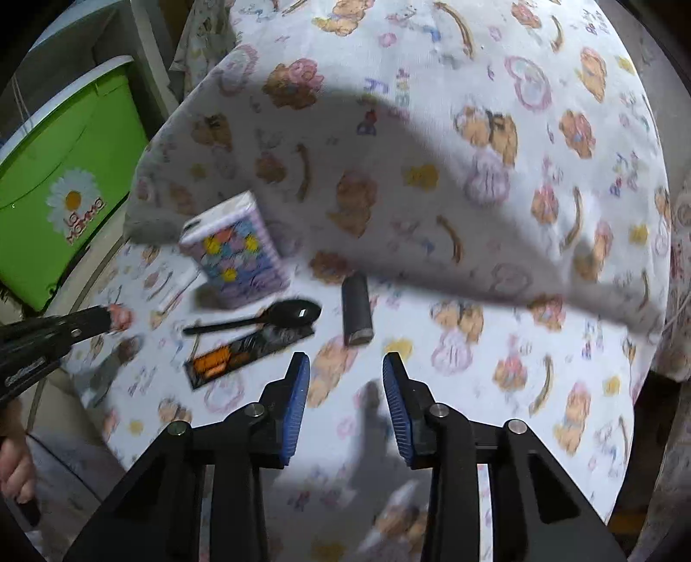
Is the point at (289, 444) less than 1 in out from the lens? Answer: No.
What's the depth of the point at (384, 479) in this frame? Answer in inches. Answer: 4 in.
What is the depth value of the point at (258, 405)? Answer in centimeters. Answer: 8 cm.
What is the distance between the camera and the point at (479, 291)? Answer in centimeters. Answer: 16 cm.
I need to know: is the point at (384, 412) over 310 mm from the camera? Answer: No.
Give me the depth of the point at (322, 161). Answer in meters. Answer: 0.13 m.
